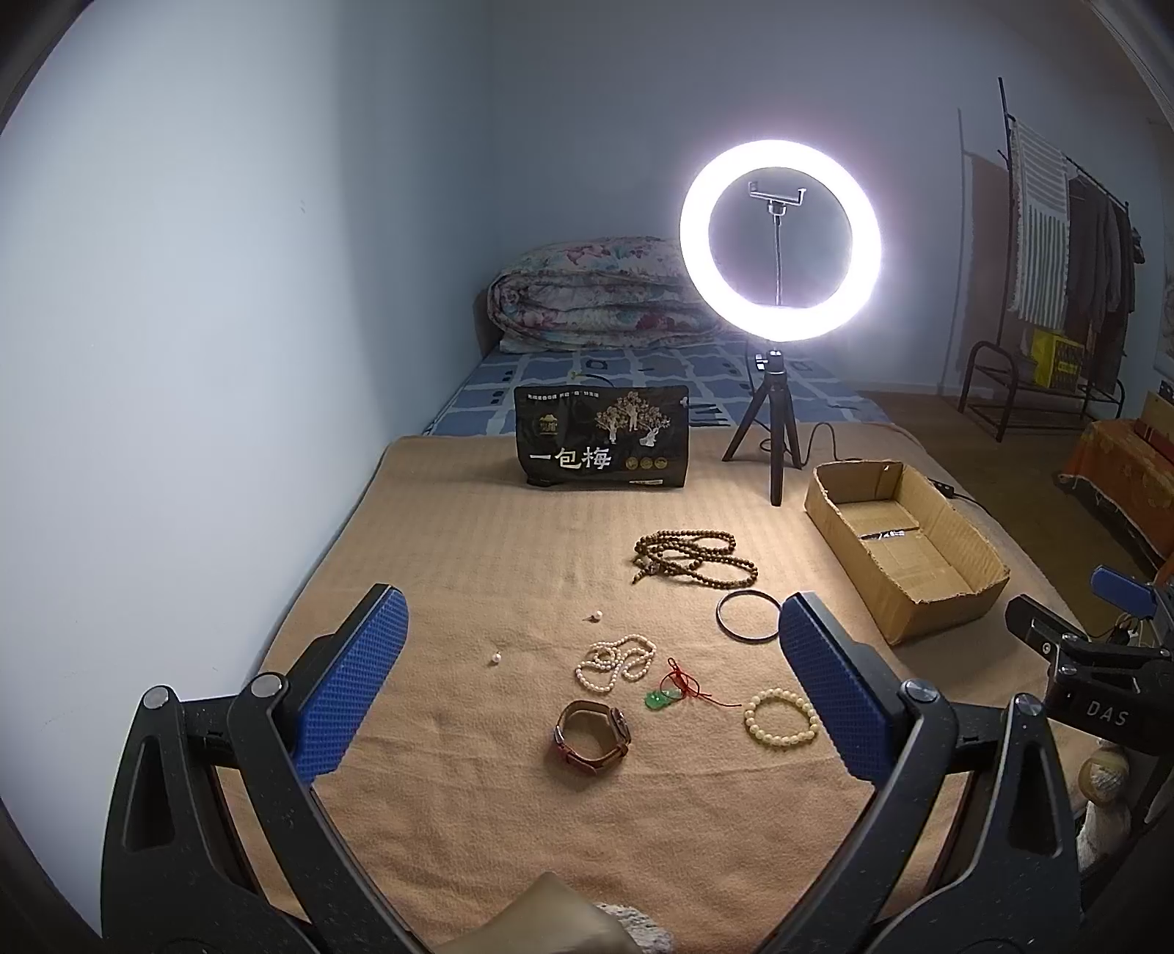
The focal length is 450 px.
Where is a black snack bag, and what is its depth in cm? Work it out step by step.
Location: (593, 435)
Edge pixels: (516, 435), (687, 436)
Size in pixels = √((687 - 516)² + (436 - 435)²) = 171 px
Physical size ≈ 23.3 cm
Depth = focal length · physical size / size in pixels = 450 · 23.3 / 171 = 61.3 cm
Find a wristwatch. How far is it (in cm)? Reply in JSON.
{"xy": [617, 723], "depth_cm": 30.8}
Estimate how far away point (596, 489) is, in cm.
63.4
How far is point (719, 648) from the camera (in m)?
0.380
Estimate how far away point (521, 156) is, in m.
1.365
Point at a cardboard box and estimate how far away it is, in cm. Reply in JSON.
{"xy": [923, 571], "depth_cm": 41.7}
